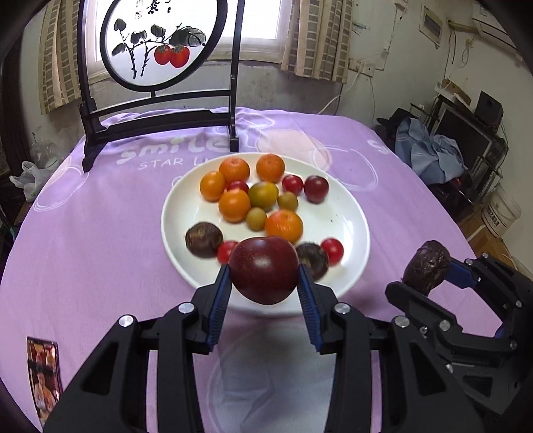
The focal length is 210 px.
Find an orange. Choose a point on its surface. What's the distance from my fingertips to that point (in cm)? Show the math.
Where the fingertips would meet: pixel (262, 272), depth ≈ 13.1 cm
Orange: pixel (283, 223), depth ≈ 22.2 cm
Forward = object depth − fingertip depth = 22.2 − 13.1 = 9.1 cm
Right of the fingertips ≈ 2.3 cm
Down from the fingertips ≈ -3.1 cm
Straight-line distance = √(forward² + right² + down²) = √(9.1² + 2.3² + (-3.1)²) = 9.9 cm
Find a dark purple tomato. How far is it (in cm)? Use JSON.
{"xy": [263, 265], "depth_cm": 10.2}
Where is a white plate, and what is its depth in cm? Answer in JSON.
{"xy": [339, 217], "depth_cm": 28.1}
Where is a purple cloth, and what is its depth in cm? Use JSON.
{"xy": [100, 254], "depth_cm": 20.0}
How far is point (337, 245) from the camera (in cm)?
21.6
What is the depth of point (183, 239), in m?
0.22
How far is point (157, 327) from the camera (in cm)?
7.0
